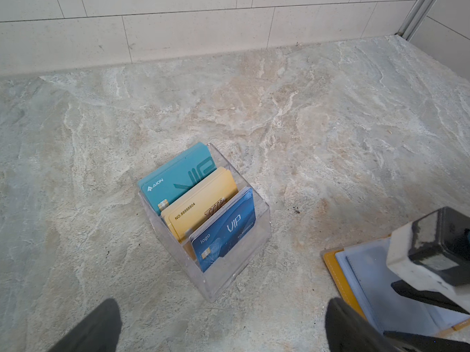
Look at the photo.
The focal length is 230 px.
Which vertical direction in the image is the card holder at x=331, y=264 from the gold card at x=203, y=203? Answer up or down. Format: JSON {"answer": "down"}
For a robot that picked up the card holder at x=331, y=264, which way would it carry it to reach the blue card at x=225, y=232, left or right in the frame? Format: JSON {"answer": "left"}
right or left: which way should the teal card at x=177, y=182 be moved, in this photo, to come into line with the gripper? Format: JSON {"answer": "right"}
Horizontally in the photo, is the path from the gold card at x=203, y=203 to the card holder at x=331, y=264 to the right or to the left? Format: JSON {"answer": "right"}
